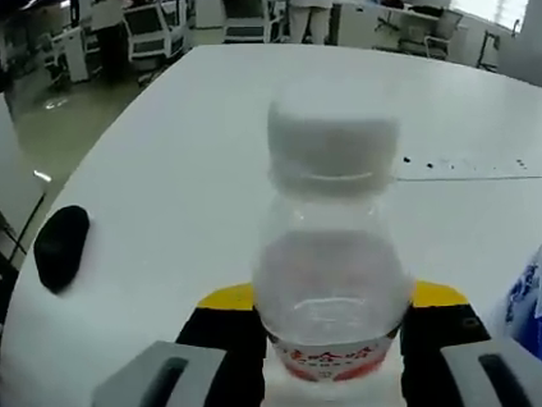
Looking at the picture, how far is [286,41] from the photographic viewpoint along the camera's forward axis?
2279mm

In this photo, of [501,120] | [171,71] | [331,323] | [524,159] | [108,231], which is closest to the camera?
[331,323]

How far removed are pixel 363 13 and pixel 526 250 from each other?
2.965 meters

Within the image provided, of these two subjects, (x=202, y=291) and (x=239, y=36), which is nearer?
(x=202, y=291)

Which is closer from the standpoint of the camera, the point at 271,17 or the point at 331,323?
the point at 331,323

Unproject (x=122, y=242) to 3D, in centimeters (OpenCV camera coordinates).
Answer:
(-15.7, 4.5, 24.9)

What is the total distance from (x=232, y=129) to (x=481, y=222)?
351mm

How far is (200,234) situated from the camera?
255 mm

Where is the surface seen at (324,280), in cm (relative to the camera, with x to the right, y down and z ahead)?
(1.5, 2.4, 7.9)

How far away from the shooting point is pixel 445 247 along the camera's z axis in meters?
0.221

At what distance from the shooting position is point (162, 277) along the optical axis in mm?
224

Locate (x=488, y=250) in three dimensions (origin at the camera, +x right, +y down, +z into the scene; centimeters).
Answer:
(21.8, 5.8, 20.9)

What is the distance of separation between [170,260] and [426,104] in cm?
50.2

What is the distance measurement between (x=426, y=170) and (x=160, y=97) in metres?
0.487

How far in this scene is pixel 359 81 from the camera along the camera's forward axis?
1.654ft

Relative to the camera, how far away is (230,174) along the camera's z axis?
31.3 centimetres

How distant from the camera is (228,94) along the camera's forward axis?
46.6 cm

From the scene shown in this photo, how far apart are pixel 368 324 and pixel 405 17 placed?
3.495m

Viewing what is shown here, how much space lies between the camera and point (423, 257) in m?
0.218

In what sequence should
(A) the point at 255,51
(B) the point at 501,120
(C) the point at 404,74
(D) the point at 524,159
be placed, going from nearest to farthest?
(D) the point at 524,159
(B) the point at 501,120
(C) the point at 404,74
(A) the point at 255,51

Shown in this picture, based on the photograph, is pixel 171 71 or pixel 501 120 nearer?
pixel 501 120

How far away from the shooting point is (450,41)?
199.0 centimetres

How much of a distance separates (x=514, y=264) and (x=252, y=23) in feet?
8.015
